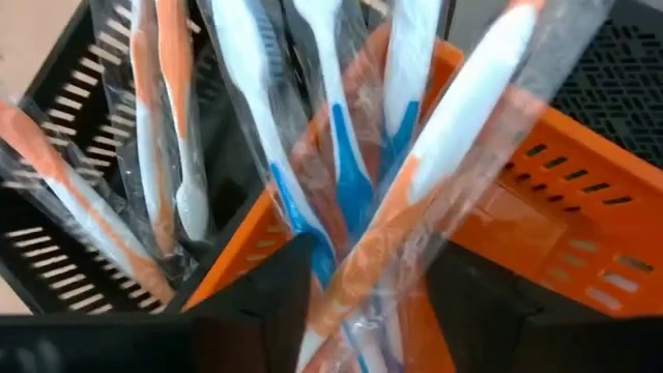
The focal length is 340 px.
Measured in the wrist cam image, the orange-accented toothbrush at column 176, row 58's vertical distance from the end effector's aim line is 5.7 cm up.
Counting only the direction the gripper points, the orange bin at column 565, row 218 is ahead of the jaw tips by 2.6 cm.
The side of the gripper that the orange bin is on is the right.
Measured sideways from the fingers, the position of the orange-accented toothbrush at column 176, row 58 is 7.2 cm to the left.
